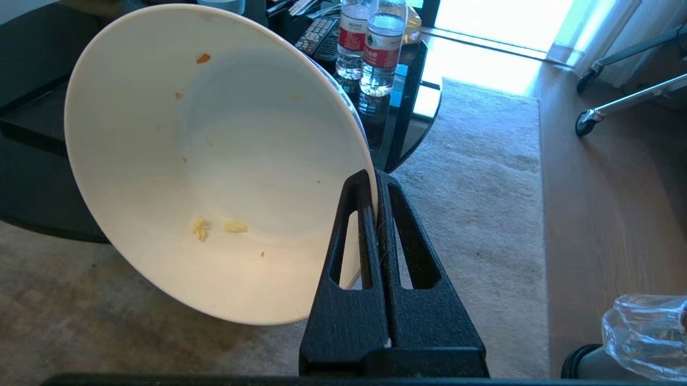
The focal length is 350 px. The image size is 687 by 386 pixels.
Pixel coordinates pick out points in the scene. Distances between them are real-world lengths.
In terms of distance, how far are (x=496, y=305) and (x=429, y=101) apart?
0.54 metres

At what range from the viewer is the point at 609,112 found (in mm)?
1262

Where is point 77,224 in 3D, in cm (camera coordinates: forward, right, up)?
(41.9, -32.4, -3.6)

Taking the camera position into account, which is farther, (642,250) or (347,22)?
(642,250)

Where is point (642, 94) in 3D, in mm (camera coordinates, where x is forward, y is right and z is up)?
(1169, 1019, 343)

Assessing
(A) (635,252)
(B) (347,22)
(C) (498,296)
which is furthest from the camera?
(A) (635,252)

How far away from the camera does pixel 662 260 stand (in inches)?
39.65

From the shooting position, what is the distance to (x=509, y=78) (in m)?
1.65

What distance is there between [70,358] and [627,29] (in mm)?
2237

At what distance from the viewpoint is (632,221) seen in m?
1.10

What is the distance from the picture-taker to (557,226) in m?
1.06

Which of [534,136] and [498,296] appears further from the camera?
[534,136]

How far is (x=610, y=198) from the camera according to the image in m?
1.16

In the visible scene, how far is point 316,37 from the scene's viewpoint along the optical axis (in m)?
0.76

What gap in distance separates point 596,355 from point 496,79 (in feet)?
4.20

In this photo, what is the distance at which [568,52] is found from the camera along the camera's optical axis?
1.74 m

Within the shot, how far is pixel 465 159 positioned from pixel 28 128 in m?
1.15
